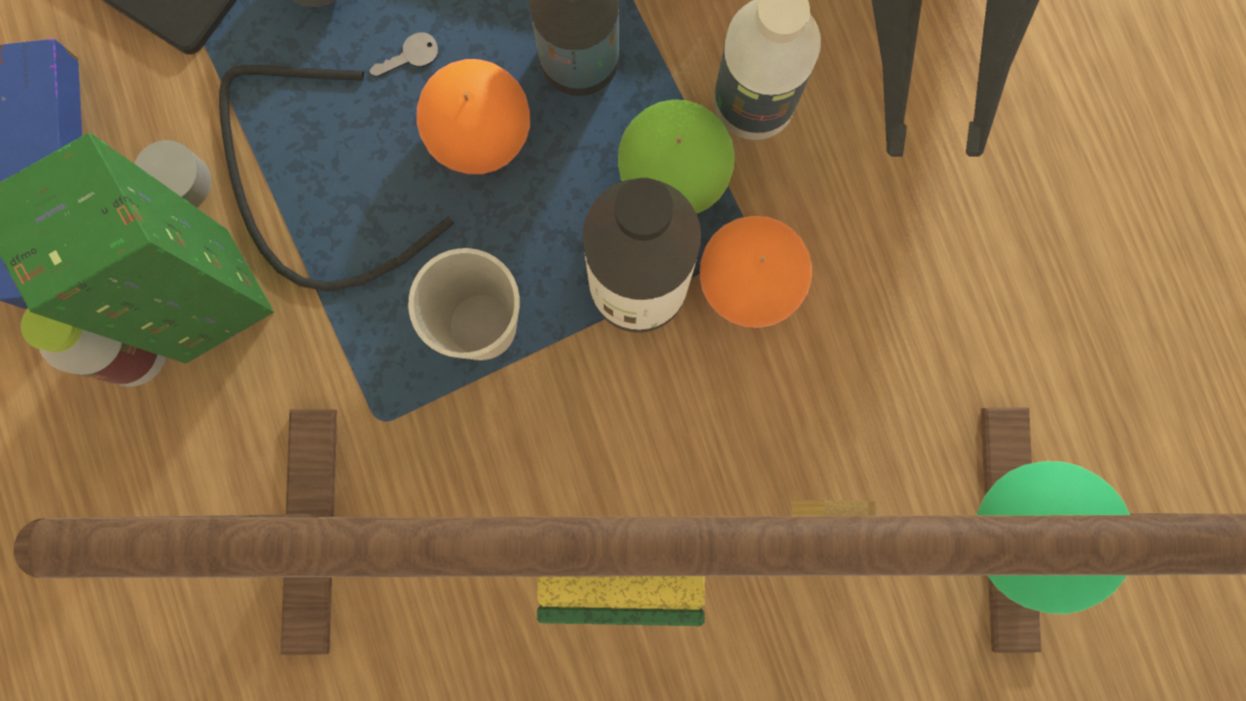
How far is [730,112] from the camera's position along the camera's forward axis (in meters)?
0.780

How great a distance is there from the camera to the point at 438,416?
0.786m

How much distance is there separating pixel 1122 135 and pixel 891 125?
9.65 inches

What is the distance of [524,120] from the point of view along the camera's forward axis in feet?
2.507

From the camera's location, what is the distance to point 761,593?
770 millimetres

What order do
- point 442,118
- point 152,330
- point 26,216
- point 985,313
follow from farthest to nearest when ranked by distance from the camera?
point 985,313 > point 442,118 > point 152,330 > point 26,216

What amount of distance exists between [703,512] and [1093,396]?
277 millimetres

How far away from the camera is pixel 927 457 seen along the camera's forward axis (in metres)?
0.782

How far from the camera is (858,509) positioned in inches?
18.63

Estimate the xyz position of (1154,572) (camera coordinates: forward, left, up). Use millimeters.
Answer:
(411, -189, -79)

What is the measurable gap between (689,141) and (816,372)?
0.180 meters

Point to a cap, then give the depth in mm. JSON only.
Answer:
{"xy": [176, 169], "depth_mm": 780}

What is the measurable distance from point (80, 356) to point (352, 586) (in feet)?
0.737

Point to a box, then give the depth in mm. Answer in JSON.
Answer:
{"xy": [123, 254], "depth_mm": 585}

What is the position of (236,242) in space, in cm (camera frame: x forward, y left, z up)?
(80.2, 26.8, 7.4)

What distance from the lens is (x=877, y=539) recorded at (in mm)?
406

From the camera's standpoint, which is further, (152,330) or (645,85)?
(645,85)

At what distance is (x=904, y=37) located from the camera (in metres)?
0.666

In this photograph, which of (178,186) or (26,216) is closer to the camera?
(26,216)
